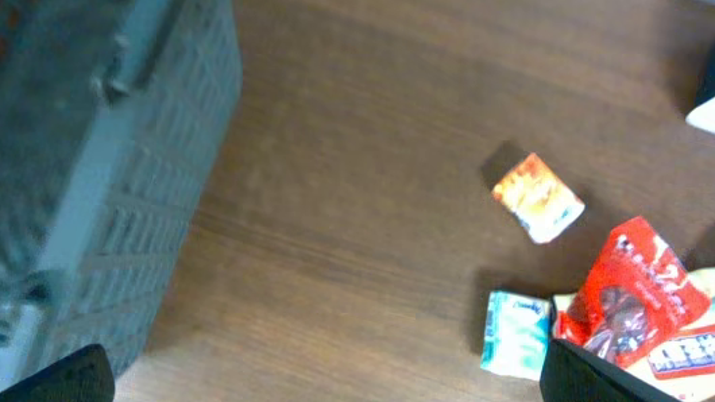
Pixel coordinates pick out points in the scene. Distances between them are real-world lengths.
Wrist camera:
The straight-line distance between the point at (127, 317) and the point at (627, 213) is 486 mm.
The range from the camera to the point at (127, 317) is 311 mm.
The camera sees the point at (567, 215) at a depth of 436 mm.
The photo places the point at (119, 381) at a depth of 415 mm.
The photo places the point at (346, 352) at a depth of 435 mm.
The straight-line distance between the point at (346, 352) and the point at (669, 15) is 508 mm.
